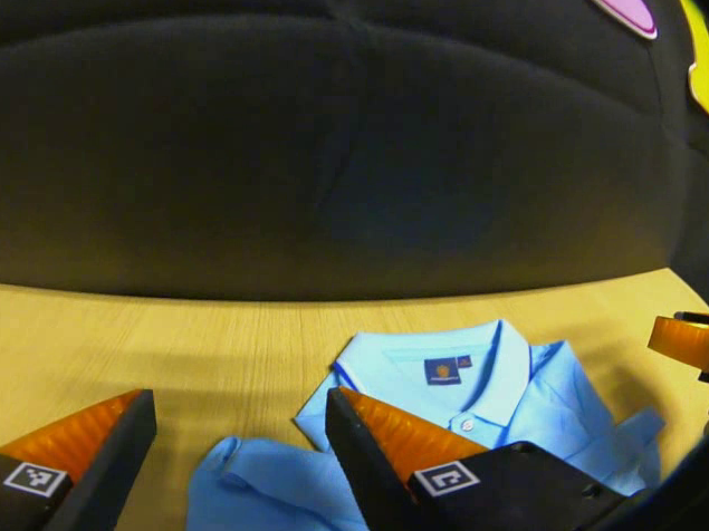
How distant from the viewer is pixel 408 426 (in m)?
0.12

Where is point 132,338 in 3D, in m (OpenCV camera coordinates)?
(-0.187, 0.078, 0.261)

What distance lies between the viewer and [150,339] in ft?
0.87

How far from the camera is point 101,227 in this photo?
0.720ft

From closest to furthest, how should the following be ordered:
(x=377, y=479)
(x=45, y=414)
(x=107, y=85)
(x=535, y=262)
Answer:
(x=377, y=479) → (x=107, y=85) → (x=45, y=414) → (x=535, y=262)

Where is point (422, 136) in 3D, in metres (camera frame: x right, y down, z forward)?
(0.048, -0.090, 0.213)

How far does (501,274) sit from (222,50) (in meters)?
0.34

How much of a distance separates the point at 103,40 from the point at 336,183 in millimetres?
177

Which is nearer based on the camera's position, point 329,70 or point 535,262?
point 329,70

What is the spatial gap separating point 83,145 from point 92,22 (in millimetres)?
92

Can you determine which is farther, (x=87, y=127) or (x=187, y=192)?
(x=187, y=192)

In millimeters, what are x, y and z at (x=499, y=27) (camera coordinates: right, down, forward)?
(105, -153, 160)

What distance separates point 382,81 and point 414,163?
6.8cm

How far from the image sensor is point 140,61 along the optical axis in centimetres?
13.5

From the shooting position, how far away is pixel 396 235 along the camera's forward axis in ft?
0.93

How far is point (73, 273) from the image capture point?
262 mm

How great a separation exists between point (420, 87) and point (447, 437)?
0.20m

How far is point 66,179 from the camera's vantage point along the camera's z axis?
177mm

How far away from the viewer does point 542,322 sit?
13.47 inches

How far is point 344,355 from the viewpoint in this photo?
29.1 centimetres

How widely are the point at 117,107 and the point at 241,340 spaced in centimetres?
22.8

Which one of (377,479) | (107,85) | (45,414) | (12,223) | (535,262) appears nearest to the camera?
(377,479)

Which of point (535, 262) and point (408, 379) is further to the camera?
point (535, 262)
